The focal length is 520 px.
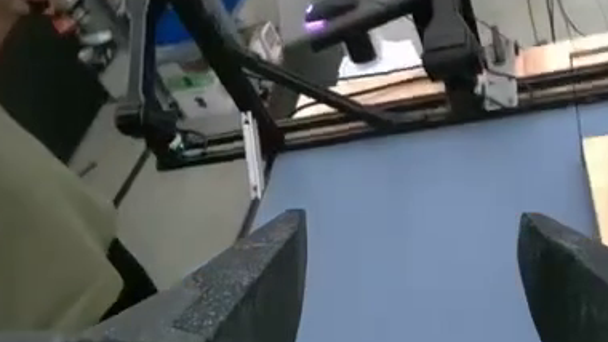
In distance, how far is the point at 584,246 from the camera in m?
0.081

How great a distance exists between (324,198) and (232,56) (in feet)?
0.871

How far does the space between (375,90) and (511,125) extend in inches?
9.87

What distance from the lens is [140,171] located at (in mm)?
2590

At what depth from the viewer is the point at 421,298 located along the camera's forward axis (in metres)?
0.650

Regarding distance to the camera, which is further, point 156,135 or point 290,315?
point 156,135

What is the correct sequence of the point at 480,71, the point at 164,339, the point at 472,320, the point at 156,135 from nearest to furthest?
the point at 164,339
the point at 472,320
the point at 480,71
the point at 156,135

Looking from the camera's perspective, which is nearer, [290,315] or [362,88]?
[290,315]

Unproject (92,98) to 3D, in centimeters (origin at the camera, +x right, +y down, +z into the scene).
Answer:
(-120.5, -42.3, 312.3)

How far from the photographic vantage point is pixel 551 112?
774 millimetres

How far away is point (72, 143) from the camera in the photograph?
297.9 centimetres

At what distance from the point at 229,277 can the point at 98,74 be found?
3.339m

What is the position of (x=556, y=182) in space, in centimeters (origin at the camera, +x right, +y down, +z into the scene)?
(34.8, 1.7, 68.2)

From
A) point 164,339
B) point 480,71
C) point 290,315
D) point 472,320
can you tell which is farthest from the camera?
point 480,71

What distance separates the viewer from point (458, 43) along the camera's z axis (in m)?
0.694

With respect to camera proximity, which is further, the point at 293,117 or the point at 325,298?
the point at 293,117

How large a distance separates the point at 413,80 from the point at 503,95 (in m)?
0.174

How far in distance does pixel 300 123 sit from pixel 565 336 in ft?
2.907

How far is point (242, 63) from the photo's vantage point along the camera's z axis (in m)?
0.803

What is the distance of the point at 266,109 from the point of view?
2.900 ft

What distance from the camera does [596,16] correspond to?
81.02 inches

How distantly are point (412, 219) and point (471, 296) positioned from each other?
154mm

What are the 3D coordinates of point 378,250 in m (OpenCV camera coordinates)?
(0.107, 0.111, 0.732)
